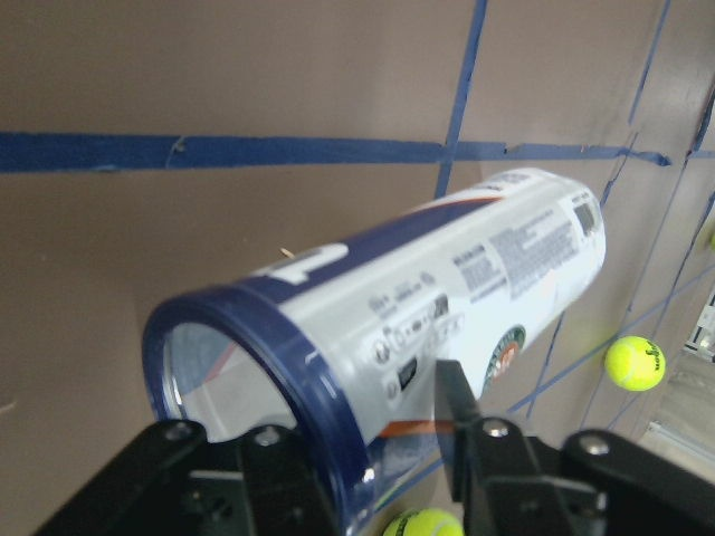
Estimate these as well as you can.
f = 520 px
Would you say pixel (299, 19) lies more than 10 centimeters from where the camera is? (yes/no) yes
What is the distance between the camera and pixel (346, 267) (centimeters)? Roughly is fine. In camera coordinates, pixel (346, 267) has a depth of 16 centimeters.
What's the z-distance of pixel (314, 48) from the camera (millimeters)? In camera coordinates, pixel (314, 48) has a depth of 214 millimeters.
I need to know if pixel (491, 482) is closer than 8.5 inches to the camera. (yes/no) yes
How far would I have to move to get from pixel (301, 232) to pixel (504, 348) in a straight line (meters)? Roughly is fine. The distance of pixel (301, 232) from pixel (504, 348) is about 0.11 meters.
